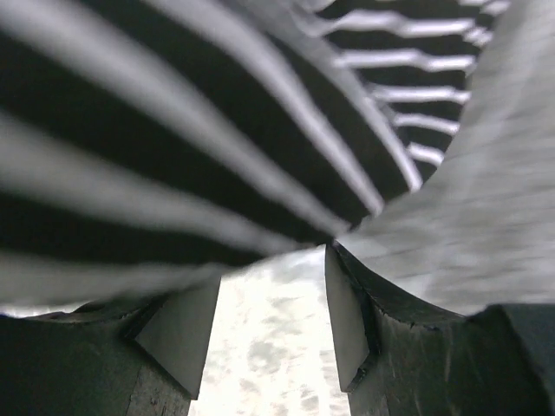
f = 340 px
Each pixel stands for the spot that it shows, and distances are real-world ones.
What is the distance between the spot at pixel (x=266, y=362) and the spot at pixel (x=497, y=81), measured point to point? 192 mm
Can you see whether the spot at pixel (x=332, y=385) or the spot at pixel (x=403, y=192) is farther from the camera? the spot at pixel (x=332, y=385)
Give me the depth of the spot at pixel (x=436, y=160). 136 mm
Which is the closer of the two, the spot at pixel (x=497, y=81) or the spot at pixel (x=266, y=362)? the spot at pixel (x=497, y=81)
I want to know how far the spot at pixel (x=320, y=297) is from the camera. 182 mm
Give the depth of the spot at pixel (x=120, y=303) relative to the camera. 81 mm
